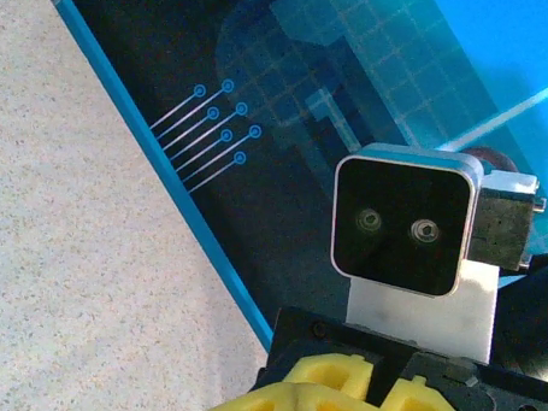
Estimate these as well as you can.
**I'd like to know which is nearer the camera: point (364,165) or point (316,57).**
Point (364,165).

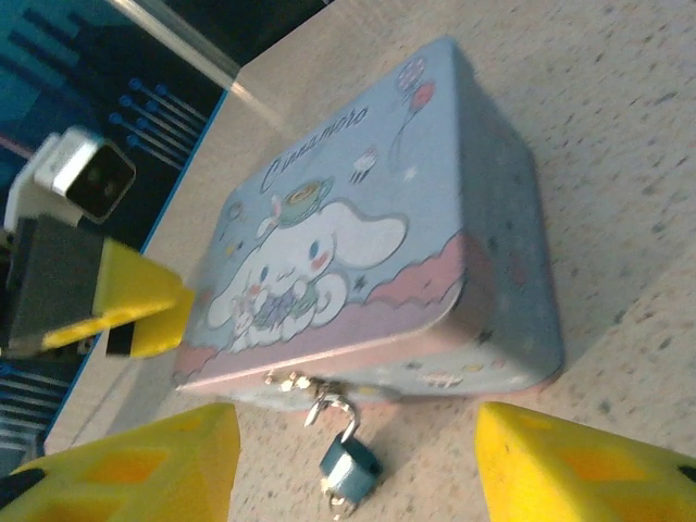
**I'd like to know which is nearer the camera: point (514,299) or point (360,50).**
Point (514,299).

